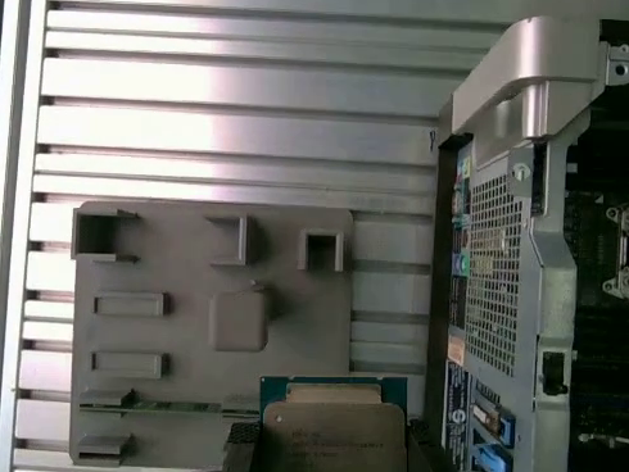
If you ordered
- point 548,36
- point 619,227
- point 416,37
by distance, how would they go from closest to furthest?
point 548,36 < point 619,227 < point 416,37

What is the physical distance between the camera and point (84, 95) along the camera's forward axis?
41.2 cm

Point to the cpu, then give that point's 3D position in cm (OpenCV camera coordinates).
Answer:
[331,463], at (0.5, 6.7, 14.9)

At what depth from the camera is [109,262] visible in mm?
397

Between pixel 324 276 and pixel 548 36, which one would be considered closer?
pixel 548 36

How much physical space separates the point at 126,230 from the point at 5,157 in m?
0.12

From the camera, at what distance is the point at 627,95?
30.5 centimetres

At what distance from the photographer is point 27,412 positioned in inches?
15.71

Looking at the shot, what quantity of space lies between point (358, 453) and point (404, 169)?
0.29 metres

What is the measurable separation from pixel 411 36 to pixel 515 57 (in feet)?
0.60

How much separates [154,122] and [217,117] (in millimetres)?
51

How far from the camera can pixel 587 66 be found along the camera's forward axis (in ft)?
0.79

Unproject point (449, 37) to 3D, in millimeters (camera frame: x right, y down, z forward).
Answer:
(110, -161, 416)

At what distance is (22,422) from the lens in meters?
0.40

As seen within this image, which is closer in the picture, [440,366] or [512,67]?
[512,67]

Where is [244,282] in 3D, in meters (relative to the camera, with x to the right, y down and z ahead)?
(-0.055, 0.037, 0.399)

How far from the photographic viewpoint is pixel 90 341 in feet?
1.29

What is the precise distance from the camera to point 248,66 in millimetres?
414
